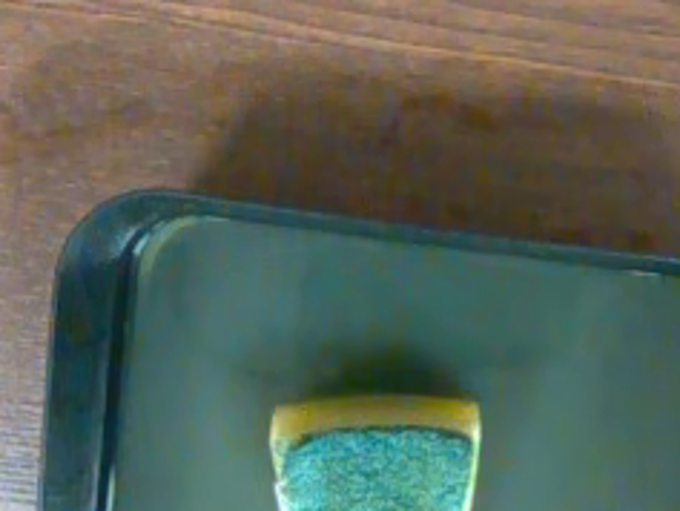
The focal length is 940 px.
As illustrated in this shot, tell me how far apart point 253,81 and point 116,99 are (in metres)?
0.040

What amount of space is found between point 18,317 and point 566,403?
161 millimetres

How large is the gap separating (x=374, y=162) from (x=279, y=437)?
0.080 metres

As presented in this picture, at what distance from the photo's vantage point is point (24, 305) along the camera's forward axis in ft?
0.918

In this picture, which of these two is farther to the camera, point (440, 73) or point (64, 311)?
point (440, 73)

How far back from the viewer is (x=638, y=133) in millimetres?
256

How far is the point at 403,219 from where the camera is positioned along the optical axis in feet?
0.870

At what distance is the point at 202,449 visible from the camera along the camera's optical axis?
0.273 meters

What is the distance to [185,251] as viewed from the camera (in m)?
0.267

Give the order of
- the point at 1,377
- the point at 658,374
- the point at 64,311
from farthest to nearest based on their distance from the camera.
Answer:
1. the point at 1,377
2. the point at 658,374
3. the point at 64,311

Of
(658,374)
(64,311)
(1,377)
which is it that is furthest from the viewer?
(1,377)

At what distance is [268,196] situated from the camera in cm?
26.9

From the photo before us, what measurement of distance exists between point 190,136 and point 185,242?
0.030m

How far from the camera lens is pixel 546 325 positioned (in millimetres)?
259

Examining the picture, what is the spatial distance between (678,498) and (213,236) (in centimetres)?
15.2

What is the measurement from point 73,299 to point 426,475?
99 millimetres

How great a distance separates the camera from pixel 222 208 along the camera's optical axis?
0.235 m

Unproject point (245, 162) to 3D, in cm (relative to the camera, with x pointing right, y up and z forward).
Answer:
(-2.6, 2.7, 26.9)

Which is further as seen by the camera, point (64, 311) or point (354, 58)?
point (354, 58)

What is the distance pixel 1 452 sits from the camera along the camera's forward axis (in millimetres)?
285

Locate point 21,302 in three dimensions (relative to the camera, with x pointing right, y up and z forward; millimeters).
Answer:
(-92, -14, 280)

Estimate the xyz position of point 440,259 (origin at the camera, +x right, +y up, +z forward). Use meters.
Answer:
(0.029, -0.001, 0.261)

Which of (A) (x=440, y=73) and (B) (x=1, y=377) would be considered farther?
(B) (x=1, y=377)
